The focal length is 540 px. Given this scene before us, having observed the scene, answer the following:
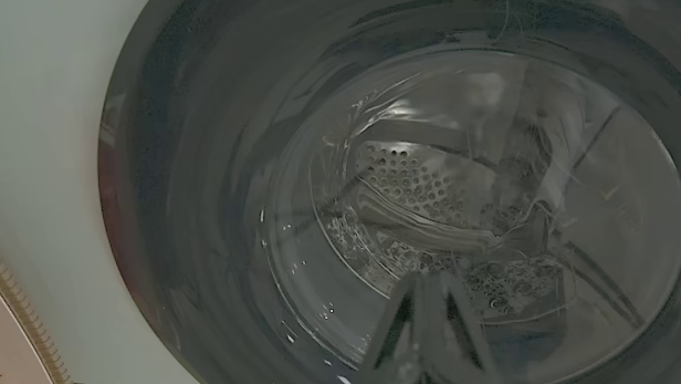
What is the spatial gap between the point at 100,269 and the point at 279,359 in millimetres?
151

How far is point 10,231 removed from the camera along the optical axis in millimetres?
431

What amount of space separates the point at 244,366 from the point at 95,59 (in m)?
0.242

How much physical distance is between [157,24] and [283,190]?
0.411ft

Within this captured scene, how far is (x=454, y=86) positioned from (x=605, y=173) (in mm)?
111

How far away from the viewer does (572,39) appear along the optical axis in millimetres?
287

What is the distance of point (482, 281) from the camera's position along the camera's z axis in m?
0.416

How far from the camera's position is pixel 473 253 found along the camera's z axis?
40.9cm

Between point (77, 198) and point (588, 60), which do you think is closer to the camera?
point (588, 60)

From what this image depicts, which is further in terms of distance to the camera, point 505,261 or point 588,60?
point 505,261

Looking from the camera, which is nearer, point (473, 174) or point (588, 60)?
point (588, 60)

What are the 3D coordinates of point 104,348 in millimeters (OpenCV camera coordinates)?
(-199, 133, 471)

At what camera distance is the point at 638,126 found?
0.301 m

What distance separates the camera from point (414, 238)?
416 mm

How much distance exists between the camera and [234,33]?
0.319 metres

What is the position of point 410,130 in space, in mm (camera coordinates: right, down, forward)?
(48, -41, 368)

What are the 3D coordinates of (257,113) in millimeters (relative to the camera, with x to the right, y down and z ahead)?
(-49, -46, 347)

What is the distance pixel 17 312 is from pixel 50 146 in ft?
0.401

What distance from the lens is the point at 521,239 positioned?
0.393 metres

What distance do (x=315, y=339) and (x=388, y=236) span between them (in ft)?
0.363

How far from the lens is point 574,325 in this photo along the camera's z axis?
15.67 inches
